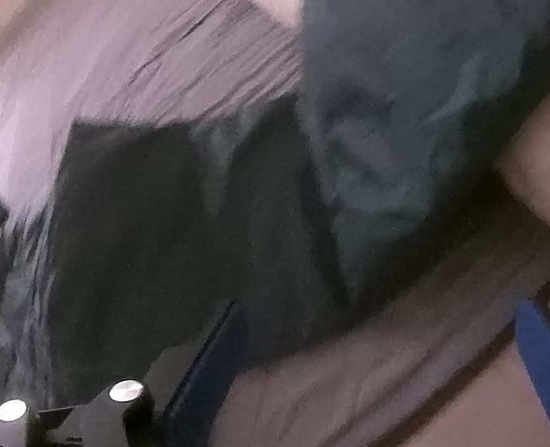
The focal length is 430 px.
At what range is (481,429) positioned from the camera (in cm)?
14.9

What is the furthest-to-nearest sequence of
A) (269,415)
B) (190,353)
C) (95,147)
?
(95,147), (269,415), (190,353)

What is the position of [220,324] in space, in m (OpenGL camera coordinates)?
(-0.013, -0.024, -0.099)

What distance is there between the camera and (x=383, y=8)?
0.140 m

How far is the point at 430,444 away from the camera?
0.519ft

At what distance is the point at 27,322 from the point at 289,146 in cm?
26.0

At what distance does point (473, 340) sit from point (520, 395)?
3.2cm

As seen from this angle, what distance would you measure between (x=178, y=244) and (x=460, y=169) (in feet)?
0.529

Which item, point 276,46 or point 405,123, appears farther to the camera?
point 276,46

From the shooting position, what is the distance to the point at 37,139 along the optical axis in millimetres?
544

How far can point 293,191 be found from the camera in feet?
0.761

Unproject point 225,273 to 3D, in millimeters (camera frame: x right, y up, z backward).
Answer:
(-27, -26, -226)

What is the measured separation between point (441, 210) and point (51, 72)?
0.754 meters

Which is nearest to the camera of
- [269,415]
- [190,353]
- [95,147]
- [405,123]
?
[190,353]

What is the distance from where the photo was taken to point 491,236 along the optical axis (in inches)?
6.99

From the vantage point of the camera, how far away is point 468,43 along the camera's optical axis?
11.3cm

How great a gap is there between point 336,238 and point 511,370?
0.341 ft

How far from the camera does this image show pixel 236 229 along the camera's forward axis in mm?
234

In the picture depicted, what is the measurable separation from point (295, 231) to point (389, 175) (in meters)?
0.075

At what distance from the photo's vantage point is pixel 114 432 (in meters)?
0.064

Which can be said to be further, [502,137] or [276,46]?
[276,46]

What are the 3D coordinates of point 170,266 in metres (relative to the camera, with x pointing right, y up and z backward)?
(-0.059, -0.024, -0.233)

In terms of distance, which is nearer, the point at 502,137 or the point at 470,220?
the point at 502,137
